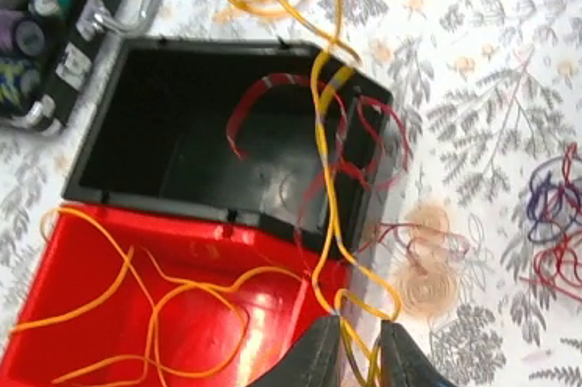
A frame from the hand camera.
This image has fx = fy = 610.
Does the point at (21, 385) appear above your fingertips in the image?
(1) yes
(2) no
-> 2
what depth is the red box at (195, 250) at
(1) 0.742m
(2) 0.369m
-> 2
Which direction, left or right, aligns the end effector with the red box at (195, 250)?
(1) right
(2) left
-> 2
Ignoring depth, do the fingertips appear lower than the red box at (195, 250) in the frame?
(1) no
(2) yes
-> 2
